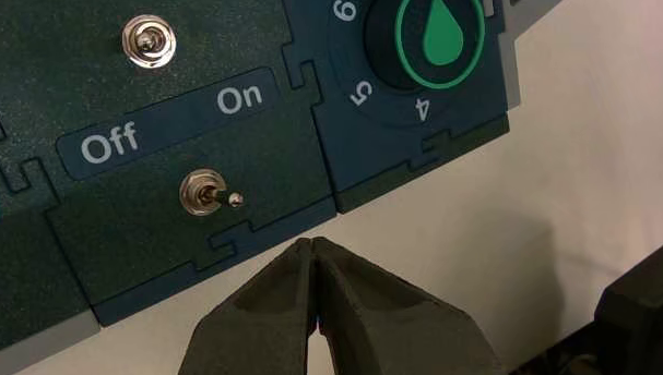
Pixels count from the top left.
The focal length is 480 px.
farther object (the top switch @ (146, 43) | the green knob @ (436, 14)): The green knob.
